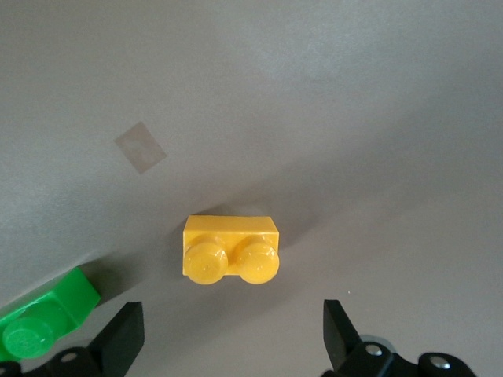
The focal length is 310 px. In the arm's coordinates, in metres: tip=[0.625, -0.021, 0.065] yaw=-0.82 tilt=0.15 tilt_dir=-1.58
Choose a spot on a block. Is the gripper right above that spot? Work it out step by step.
Block: at (222, 245)
Where the gripper would land: (232, 274)
Error right in the picture ≈ -0.005 m
Error up in the picture ≈ 0.022 m
Picture right, in the arm's axes = (cos(yaw), sin(yaw)) = (cos(-0.82), sin(-0.82)) = (0.682, -0.731)
Picture up, in the arm's axes = (-sin(yaw), cos(yaw)) = (0.731, 0.682)
Move = error right × picture right + error up × picture up = -0.005 × (0.682, -0.731) + 0.022 × (0.731, 0.682) = (0.013, 0.019) m
Target = tip + move = (0.625, -0.021) + (0.013, 0.019) = (0.638, -0.002) m
Distance to move = √(0.013² + 0.019²) = 0.023 m
Lined up (within 0.02 m)? 0.023 ≥ 0.02, so no
